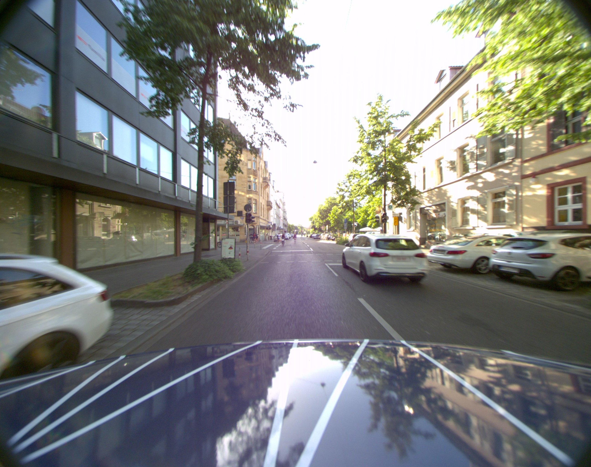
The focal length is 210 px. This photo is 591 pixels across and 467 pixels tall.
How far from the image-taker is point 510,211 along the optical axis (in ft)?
39.9

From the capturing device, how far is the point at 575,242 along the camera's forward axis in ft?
17.5

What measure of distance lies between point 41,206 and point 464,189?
22463mm

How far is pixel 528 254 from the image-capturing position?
5.65 m

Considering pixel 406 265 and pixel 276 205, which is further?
pixel 276 205

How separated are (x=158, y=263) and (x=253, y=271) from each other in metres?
5.14

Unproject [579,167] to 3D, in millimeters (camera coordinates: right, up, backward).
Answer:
(12535, 3039, -9182)

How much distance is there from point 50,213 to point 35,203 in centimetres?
47

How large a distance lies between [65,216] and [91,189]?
62.2 inches

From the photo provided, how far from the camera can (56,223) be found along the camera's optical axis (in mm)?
6311

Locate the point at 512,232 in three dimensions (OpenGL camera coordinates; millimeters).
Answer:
(12645, 185, -12133)

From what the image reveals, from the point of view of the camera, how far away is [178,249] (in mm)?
12636

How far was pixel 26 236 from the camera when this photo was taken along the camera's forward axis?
5.72 meters

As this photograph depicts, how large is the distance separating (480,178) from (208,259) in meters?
18.8

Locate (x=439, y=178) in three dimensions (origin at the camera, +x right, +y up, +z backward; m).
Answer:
(12.84, 5.11, -18.65)

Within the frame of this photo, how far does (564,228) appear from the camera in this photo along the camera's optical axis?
9721 mm

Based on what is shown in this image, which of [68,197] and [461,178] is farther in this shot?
[461,178]

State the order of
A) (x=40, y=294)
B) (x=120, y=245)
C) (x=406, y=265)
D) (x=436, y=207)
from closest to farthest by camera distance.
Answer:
(x=40, y=294) → (x=406, y=265) → (x=120, y=245) → (x=436, y=207)

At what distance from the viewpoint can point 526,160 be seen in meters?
11.3

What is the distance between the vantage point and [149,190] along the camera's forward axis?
33.5ft

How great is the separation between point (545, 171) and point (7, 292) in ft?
58.3

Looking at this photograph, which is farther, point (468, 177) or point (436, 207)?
point (436, 207)

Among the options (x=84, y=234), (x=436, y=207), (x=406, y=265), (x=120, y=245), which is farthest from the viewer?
(x=436, y=207)
